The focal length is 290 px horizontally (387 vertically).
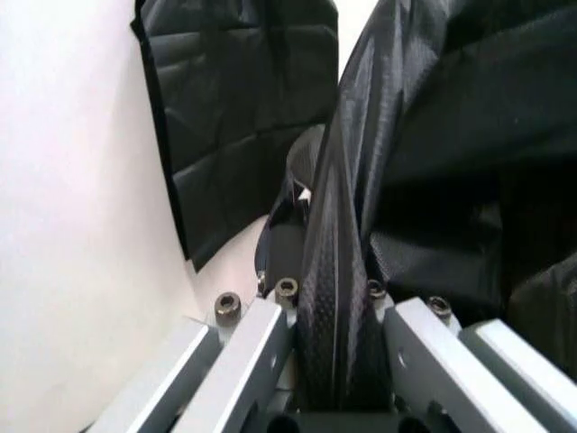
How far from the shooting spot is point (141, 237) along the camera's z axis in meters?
0.423

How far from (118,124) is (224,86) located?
0.144 metres

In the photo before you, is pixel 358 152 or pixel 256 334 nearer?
pixel 256 334

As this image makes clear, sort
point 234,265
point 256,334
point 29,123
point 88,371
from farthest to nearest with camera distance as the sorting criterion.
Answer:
1. point 234,265
2. point 88,371
3. point 29,123
4. point 256,334

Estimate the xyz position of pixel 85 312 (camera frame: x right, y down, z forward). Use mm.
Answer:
(-277, 97, 399)

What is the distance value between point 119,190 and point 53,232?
82 millimetres

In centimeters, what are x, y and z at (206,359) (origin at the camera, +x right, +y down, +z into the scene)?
(-2.2, 2.9, 8.1)

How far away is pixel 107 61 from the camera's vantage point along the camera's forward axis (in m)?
0.352

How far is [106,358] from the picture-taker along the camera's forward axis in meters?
0.431

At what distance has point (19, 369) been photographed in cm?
36.7

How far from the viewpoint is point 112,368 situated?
440 millimetres

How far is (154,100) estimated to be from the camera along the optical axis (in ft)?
1.291

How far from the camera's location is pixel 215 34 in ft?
1.286

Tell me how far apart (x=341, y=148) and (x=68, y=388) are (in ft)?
1.607

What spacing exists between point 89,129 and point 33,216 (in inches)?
3.92

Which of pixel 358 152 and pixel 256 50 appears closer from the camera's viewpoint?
pixel 358 152

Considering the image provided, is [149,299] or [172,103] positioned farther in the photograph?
[149,299]

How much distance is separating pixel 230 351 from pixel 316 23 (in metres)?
0.466

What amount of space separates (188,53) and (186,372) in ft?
1.191

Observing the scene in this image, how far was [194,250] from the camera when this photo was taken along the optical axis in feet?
1.384

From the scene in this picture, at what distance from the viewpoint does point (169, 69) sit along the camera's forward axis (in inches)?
13.82

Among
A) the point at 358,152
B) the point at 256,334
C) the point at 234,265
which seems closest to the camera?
the point at 256,334

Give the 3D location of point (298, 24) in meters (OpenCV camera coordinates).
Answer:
(0.019, -0.224, 0.451)
